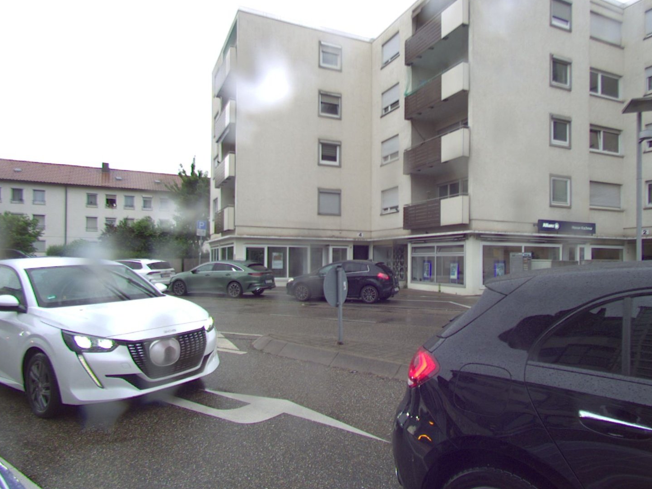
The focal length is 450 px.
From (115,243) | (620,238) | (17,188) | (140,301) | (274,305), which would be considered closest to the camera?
(140,301)

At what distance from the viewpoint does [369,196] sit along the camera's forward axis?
26.9 m

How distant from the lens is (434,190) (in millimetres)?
23423

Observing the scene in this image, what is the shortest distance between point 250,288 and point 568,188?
50.3 ft

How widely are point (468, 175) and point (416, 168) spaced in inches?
147

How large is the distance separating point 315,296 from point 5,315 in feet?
38.9

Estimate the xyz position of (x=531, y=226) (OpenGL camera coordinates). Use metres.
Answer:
(9.27, 0.77, -19.72)

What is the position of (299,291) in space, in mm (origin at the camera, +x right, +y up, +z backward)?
(-935, -1659, -16469)

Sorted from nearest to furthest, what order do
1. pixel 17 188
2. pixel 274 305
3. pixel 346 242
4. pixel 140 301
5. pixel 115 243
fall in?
1. pixel 140 301
2. pixel 274 305
3. pixel 346 242
4. pixel 115 243
5. pixel 17 188

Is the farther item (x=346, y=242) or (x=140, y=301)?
(x=346, y=242)

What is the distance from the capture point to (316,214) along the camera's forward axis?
25615 millimetres

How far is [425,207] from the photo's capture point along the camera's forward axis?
905 inches

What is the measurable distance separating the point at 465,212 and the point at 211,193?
63.9 ft

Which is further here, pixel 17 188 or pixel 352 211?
pixel 17 188

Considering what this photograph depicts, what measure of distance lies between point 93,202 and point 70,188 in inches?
102

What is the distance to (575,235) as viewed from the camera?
2031 centimetres

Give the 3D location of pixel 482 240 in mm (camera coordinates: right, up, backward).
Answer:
(6623, 171, -18555)

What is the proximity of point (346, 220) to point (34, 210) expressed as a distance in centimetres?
4054

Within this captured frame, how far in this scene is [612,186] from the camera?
2216 cm

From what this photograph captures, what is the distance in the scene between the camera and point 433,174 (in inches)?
897

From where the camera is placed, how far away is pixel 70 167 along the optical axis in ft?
183

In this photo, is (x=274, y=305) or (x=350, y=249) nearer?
(x=274, y=305)

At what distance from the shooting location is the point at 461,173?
2146 centimetres
